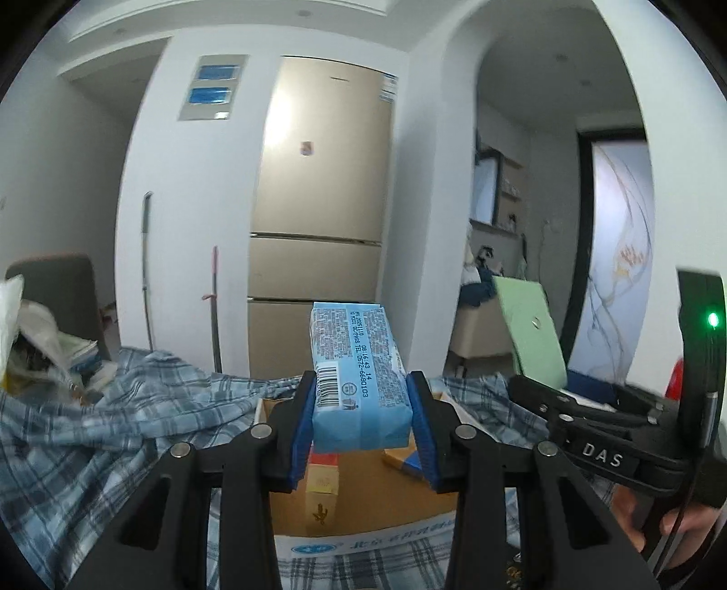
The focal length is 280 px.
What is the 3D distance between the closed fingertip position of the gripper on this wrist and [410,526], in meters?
0.13

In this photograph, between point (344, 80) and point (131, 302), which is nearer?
point (344, 80)

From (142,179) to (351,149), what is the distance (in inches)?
48.69

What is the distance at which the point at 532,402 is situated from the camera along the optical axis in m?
0.14

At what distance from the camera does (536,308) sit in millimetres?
193

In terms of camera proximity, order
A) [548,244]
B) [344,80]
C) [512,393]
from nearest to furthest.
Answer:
[512,393]
[344,80]
[548,244]

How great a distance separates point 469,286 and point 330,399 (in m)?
1.43

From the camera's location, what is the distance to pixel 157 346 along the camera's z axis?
135.3cm

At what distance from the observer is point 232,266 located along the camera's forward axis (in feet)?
4.65

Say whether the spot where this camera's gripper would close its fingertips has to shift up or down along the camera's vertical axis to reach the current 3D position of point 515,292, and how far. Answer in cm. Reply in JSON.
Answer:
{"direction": "up", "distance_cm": 4.6}

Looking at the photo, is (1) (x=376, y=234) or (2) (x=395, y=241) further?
(2) (x=395, y=241)

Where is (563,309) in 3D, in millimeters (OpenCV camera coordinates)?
(1461, 21, 1659)

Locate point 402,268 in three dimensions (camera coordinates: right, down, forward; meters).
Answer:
(0.213, -0.206, 1.498)

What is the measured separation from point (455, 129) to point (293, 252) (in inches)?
40.85

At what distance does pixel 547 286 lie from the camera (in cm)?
178.7

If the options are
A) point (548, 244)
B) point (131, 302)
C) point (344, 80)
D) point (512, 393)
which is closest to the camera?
point (512, 393)

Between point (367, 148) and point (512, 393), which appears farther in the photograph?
point (367, 148)

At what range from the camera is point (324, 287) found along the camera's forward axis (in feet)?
3.59

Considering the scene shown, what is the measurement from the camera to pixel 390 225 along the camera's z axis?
1.65m

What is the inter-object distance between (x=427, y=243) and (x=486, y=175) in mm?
1141

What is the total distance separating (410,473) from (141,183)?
1813 mm

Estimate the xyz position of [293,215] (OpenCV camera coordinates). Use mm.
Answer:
(-262, -342, 989)

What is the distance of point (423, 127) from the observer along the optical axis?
1.27 m

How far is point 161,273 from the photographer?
1.28 metres

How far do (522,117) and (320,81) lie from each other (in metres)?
1.86

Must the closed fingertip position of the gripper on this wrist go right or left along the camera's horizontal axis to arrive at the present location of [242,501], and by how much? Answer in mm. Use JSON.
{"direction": "left", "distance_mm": 27}

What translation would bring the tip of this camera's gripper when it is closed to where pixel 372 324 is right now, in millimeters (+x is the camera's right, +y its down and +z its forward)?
(5, -26, 6)
